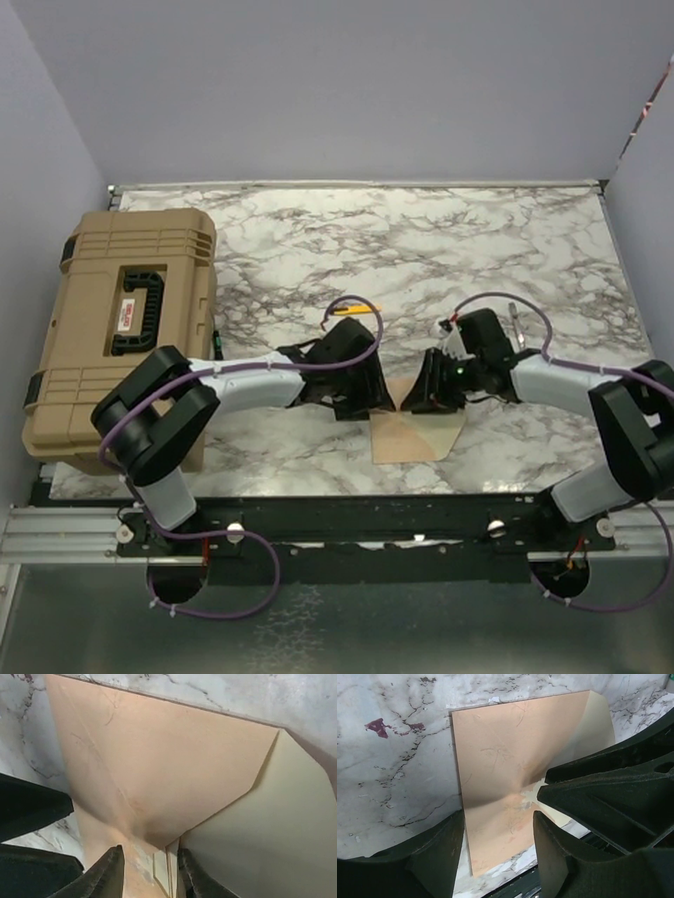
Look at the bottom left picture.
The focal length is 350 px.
Operator: Is the envelope @ 143,746 less than 2cm from where the fingers end?
A. No
B. Yes
Robot: A. No
